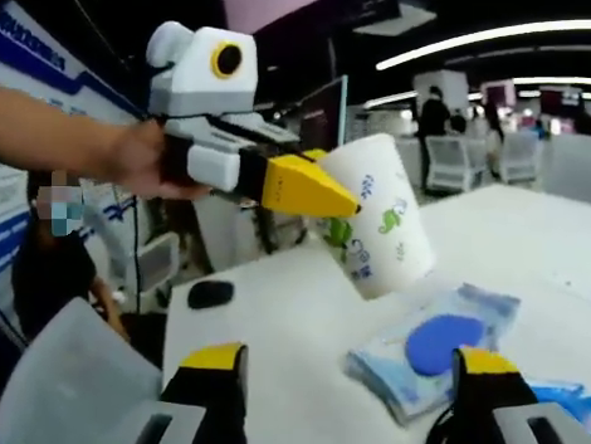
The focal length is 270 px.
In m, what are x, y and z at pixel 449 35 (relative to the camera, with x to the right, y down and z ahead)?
(2.252, -3.049, 2.948)

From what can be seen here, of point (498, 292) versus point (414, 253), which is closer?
point (414, 253)

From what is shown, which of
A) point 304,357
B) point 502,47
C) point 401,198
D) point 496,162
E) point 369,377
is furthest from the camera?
point 502,47

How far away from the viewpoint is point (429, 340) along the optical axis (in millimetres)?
259

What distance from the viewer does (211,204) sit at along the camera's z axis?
182.1 centimetres

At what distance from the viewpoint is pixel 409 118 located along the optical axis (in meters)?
4.561

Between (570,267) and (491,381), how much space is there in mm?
471

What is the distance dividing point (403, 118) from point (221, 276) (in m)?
5.087

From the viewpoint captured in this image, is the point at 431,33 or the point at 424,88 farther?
the point at 424,88

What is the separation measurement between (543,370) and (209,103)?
0.400m

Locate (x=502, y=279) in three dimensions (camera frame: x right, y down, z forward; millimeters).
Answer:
(329, 93, 327)

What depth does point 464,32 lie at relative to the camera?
2689 mm

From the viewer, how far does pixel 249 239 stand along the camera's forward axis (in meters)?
1.898

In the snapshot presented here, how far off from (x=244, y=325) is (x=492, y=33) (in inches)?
178.47

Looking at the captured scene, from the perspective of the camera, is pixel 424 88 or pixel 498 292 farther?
pixel 424 88

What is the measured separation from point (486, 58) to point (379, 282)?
6.058 metres

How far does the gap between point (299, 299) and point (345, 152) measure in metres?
0.337

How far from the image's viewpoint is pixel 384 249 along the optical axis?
13.7cm

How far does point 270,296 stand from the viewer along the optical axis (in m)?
0.456

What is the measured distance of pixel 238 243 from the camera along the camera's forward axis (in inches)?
74.88

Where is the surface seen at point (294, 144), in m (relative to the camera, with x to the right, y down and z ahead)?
(-0.001, -0.051, 0.170)

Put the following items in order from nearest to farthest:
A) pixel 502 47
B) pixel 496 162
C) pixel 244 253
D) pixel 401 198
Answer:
1. pixel 401 198
2. pixel 244 253
3. pixel 496 162
4. pixel 502 47

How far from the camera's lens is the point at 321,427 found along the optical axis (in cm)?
20.0
